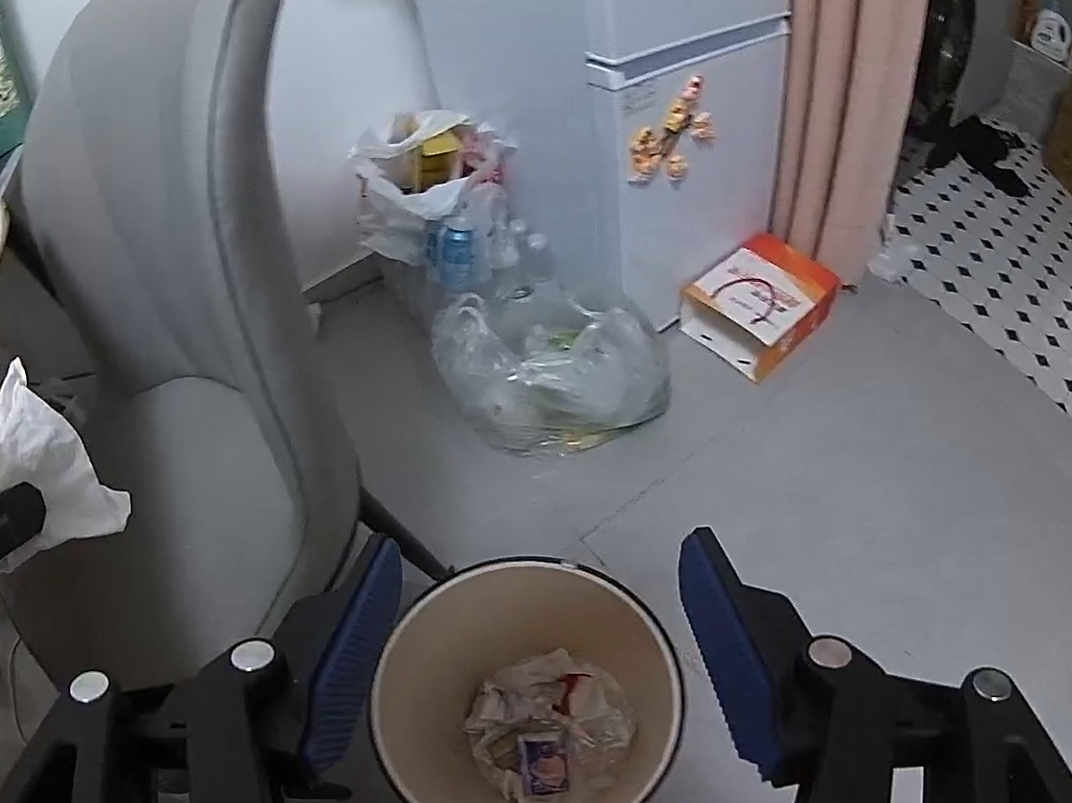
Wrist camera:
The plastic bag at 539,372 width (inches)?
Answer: 13.9 in
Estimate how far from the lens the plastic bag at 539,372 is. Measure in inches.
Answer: 35.4 in
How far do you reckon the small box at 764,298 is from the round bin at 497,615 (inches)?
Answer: 31.3 in
